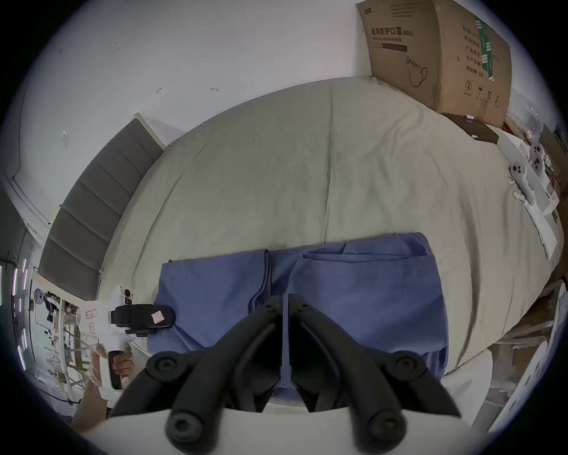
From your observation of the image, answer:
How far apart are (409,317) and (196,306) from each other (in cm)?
28.1

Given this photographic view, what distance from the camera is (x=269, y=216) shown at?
0.271 metres

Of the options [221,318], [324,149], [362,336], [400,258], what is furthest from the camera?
[324,149]

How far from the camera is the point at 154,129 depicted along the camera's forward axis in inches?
33.55

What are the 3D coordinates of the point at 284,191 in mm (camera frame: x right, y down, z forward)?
(2, -63, 290)

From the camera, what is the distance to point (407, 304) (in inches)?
5.53

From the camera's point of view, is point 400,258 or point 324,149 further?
point 324,149

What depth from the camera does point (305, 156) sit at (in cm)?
32.6

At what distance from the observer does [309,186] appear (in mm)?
279

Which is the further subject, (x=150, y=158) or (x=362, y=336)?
(x=150, y=158)

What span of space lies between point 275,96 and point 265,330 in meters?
0.920

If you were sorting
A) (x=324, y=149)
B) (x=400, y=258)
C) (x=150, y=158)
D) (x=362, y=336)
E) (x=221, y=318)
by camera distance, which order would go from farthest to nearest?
(x=150, y=158) → (x=324, y=149) → (x=221, y=318) → (x=400, y=258) → (x=362, y=336)

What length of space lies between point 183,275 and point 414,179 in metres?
0.433

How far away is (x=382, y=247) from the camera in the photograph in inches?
7.22

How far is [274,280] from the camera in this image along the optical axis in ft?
0.658

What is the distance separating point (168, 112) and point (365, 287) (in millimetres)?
1361

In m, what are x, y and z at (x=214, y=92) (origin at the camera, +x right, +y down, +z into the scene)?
(-0.416, -0.809, 0.736)

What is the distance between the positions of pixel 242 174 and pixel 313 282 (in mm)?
283

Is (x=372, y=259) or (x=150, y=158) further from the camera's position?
(x=150, y=158)

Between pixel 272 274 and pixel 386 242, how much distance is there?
0.487 ft

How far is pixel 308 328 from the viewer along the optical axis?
0.219ft

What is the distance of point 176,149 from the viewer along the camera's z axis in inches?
29.36

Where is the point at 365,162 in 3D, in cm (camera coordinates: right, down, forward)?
(14.9, -12.0, 27.1)
